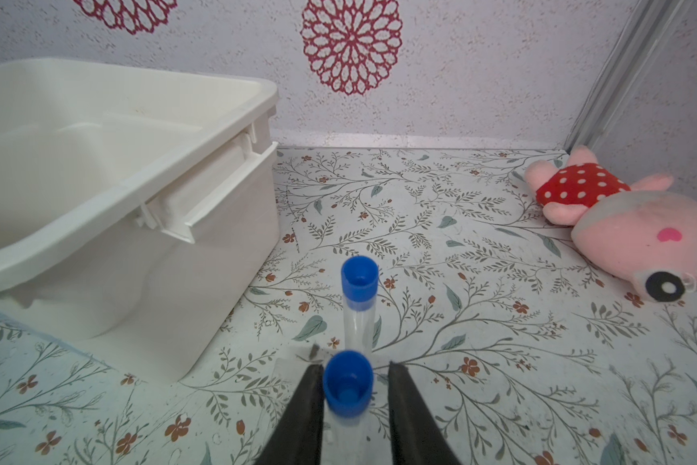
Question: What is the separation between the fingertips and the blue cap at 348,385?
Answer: 14 millimeters

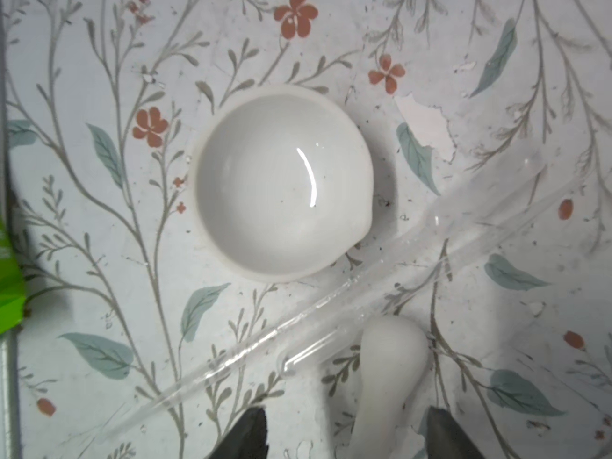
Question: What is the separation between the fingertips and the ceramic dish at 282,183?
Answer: 88 millimeters

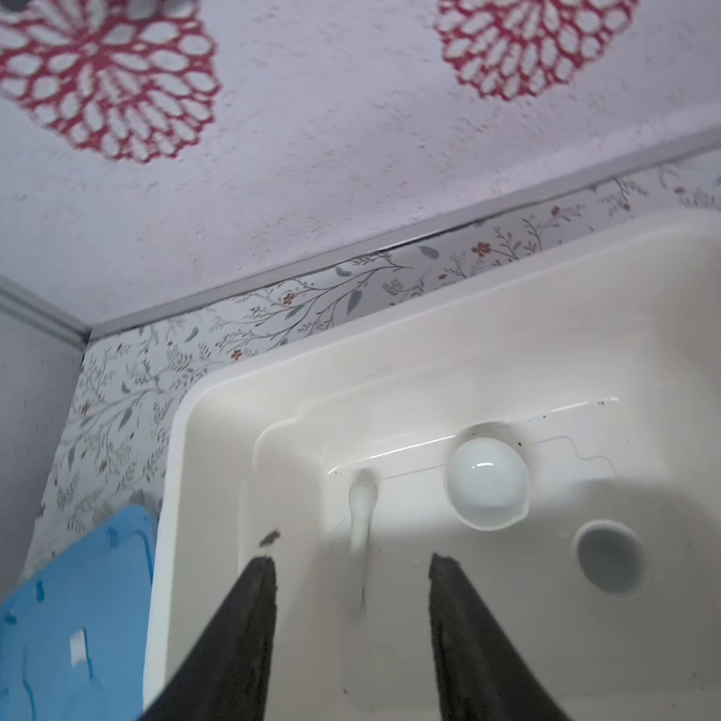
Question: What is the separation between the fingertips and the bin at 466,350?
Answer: 186 millimeters

